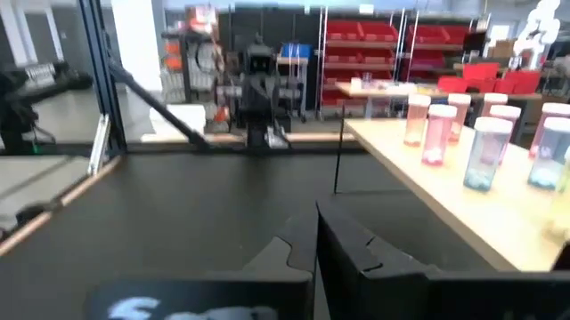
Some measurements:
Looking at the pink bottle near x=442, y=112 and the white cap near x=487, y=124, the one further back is the pink bottle.
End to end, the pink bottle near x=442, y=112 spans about 6.4 centimeters.
